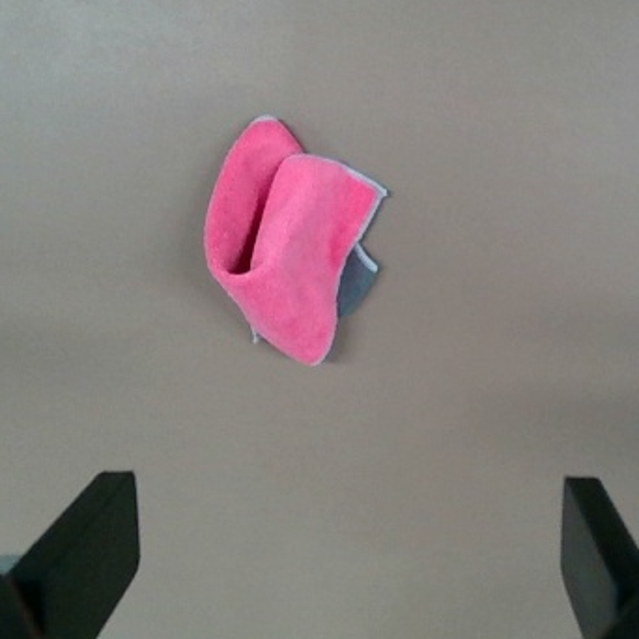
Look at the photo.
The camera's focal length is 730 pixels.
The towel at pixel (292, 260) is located 14.3 in from the end effector's fingertips.
